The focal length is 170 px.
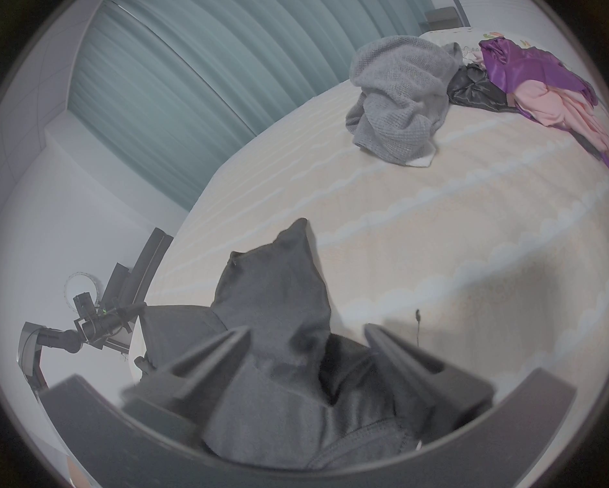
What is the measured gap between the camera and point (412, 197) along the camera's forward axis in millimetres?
137

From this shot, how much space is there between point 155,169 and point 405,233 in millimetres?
2486

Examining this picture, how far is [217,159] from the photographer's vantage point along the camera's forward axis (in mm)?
1455

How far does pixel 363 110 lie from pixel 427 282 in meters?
0.287

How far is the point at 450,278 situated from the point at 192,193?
244.0cm

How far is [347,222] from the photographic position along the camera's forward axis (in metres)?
0.168

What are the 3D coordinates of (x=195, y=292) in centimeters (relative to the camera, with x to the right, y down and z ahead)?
(-21.3, 9.5, 28.7)

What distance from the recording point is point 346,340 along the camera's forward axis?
111mm

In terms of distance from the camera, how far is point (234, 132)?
1.221 metres

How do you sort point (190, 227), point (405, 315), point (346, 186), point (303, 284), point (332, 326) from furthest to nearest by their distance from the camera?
point (190, 227), point (346, 186), point (303, 284), point (332, 326), point (405, 315)

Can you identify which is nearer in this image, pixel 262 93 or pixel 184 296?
pixel 184 296

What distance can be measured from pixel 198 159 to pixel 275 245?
1856 millimetres

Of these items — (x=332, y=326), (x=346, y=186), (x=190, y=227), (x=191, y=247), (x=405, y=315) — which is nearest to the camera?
(x=405, y=315)

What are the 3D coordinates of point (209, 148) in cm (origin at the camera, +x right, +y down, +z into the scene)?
(-91.5, -91.6, 135.1)

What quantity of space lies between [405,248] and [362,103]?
259mm

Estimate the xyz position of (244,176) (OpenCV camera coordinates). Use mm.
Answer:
(-193, -215, 500)

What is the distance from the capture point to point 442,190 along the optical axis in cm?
12.2

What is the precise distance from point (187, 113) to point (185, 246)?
139.5 cm

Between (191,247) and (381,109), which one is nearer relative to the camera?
(381,109)

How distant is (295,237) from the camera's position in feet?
0.611

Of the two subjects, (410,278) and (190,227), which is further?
(190,227)

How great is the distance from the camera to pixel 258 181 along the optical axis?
391 mm

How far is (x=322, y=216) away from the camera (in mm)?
194
